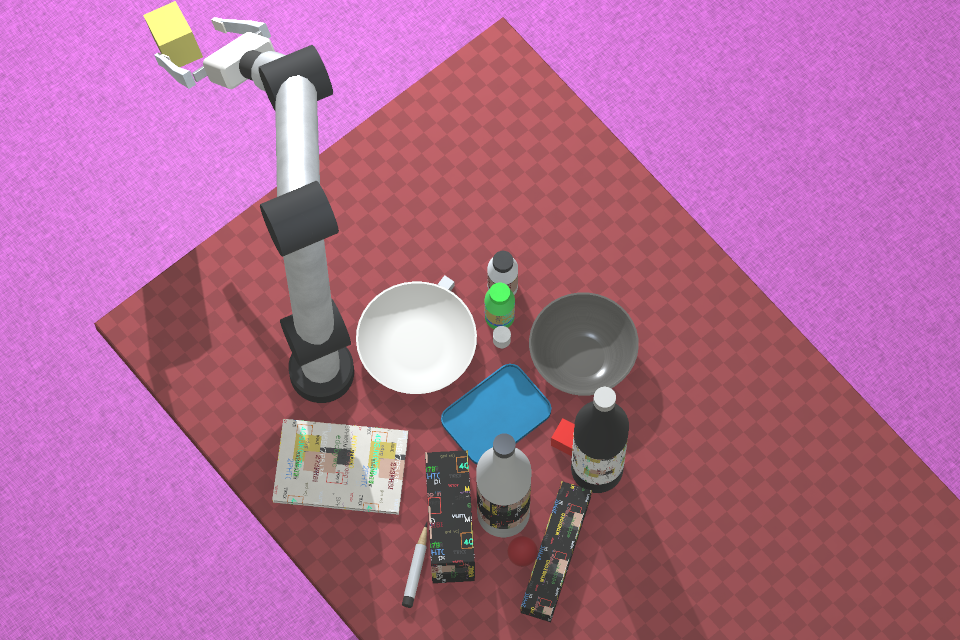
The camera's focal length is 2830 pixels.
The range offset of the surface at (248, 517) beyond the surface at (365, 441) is 2.2 ft.
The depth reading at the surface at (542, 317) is 13.6 ft.
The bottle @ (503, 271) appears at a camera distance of 13.5 ft.
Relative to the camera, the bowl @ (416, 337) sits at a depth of 13.7 ft.
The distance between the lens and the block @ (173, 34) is 13.2 ft.
